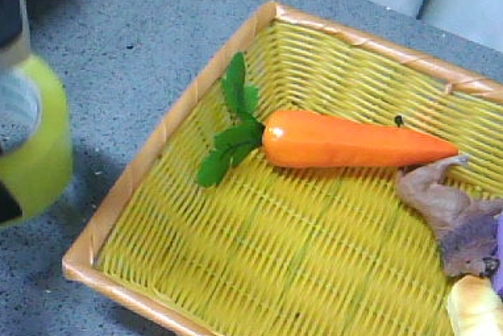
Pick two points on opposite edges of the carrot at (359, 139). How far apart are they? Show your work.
Real size ~ 12.8 cm
Opposite edges: (262, 139), (440, 139)
Apparent size = 440 - 262 = 178 px
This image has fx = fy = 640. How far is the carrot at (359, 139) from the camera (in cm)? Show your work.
Depth = focal length * real size / apparent size = 640 * 12.8 / 178 = 46.0 cm
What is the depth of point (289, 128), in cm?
45.1
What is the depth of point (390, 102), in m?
0.485
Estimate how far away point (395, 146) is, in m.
0.456
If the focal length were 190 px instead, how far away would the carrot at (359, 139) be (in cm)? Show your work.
Depth = focal length * real size / apparent size = 190 * 12.8 / 178 = 13.7 cm
